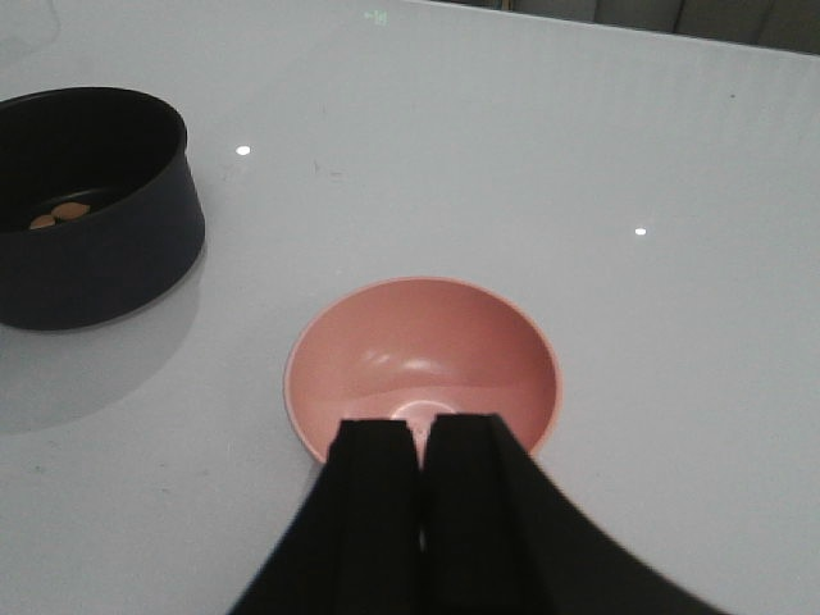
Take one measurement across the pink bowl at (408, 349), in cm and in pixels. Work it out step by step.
Actual size ≈ 14.9 cm
Edge pixels: (286, 373), (555, 361)
Size in the image = √((555 − 286)² + (373 − 361)²) = 269 px
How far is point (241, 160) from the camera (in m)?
0.559
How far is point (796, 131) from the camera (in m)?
0.582
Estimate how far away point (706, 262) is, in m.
0.459
